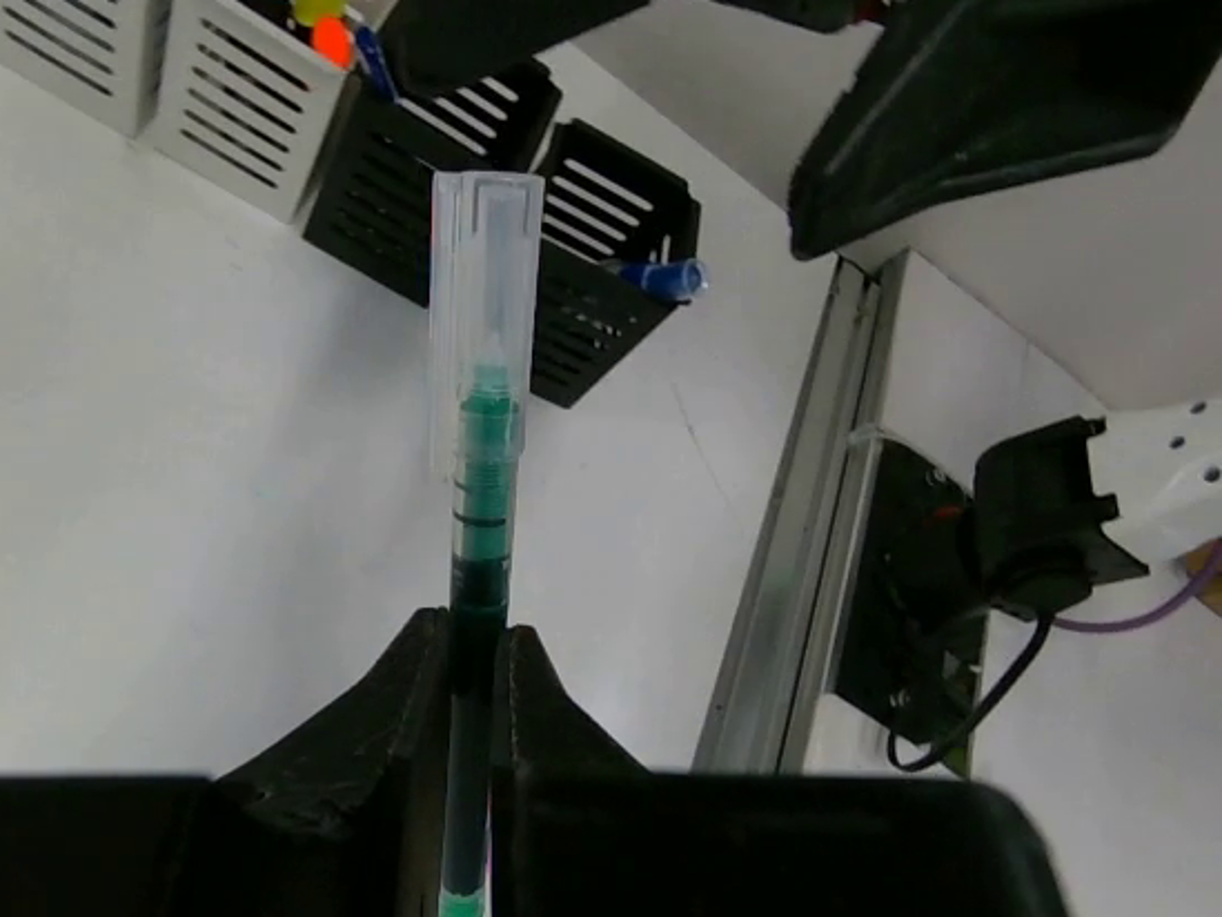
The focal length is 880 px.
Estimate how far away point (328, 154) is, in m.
0.420
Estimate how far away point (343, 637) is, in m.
0.393
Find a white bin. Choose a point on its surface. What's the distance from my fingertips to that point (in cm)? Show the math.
Where the fingertips would meet: at (473, 640), depth: about 14.9 cm
White bin: at (250, 99), depth: about 39.1 cm
Ahead = object depth - fingertip depth = 39.1 - 14.9 = 24.2 cm
Right of the fingertips: about -11.1 cm
Down from the fingertips: about -21.6 cm
Total distance = sqrt(ahead^2 + right^2 + down^2) = sqrt(24.2^2 + (-11.1)^2 + (-21.6)^2) = 34.3 cm
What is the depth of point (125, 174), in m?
0.423
